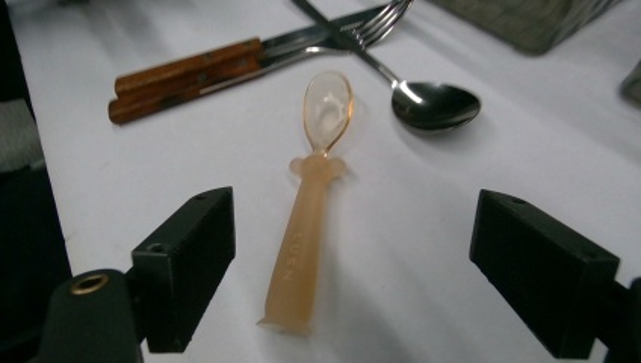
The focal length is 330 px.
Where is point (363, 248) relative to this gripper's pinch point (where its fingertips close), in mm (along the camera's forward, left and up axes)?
(28, -10, -22)

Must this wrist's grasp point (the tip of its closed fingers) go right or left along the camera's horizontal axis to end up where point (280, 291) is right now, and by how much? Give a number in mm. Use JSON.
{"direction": "left", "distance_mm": 24}

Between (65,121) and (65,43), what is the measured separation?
0.10 metres

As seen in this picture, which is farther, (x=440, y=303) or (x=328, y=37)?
(x=328, y=37)

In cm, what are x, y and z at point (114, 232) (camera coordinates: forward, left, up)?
(16.4, 10.4, -2.5)

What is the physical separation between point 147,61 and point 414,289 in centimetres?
23.8

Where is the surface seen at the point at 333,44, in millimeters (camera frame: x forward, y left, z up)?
(211, -8, 88)

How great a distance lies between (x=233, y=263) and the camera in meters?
0.14

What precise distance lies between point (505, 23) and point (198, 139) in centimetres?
18.7

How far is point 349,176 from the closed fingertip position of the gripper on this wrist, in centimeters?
4.9

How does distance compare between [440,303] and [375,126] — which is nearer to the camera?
[440,303]

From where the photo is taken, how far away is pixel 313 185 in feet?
0.49

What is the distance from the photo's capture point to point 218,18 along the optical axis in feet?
0.84

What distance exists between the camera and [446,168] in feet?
0.51

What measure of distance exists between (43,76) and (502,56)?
1.058 ft

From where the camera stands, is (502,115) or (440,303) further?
(502,115)

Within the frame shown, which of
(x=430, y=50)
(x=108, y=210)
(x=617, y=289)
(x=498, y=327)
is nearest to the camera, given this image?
(x=617, y=289)

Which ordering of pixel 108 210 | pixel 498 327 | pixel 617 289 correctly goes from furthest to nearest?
pixel 108 210 → pixel 498 327 → pixel 617 289

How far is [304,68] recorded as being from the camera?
0.683ft

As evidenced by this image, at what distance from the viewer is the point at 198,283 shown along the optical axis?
2.82 inches

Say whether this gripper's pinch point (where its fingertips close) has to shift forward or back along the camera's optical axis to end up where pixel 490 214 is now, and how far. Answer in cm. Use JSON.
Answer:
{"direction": "back", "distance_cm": 2.6}

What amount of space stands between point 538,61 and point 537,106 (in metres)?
0.04

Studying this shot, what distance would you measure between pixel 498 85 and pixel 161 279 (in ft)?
0.61

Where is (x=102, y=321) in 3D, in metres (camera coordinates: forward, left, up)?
(0.051, 0.034, -0.022)

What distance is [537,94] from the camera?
0.557 feet

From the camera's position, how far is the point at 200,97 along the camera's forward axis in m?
0.21

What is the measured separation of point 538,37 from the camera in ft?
0.57
